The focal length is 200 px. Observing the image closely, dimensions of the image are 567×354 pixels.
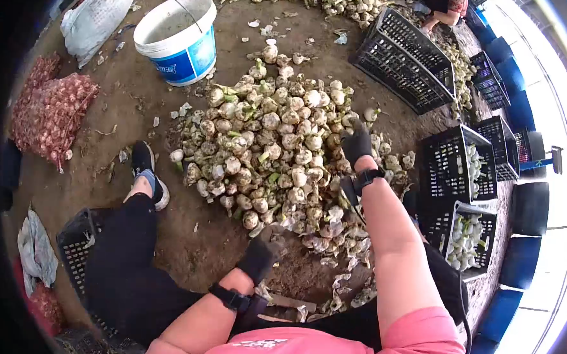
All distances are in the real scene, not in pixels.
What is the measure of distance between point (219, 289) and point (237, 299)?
0.035 metres

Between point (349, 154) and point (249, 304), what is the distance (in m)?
0.384

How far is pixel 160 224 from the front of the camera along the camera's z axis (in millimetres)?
531

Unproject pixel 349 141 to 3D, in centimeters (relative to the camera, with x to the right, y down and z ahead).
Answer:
(15.3, -8.4, 43.9)

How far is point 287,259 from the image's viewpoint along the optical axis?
591mm

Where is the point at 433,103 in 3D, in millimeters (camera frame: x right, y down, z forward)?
(659, -331, 640)

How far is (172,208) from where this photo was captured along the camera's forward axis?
1.782ft

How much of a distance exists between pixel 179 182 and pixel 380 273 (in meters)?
0.583

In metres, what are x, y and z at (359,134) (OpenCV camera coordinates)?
(0.174, -0.100, 0.424)

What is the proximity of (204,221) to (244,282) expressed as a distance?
0.322 meters

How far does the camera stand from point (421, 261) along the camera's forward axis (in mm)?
224

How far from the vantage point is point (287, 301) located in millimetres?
557

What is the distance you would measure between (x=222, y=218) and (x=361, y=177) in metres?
0.418

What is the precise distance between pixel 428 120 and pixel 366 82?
1.253ft

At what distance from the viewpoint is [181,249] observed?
536 mm

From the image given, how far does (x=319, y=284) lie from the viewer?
0.594 m

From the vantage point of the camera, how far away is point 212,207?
570 mm

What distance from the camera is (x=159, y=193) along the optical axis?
0.503 meters
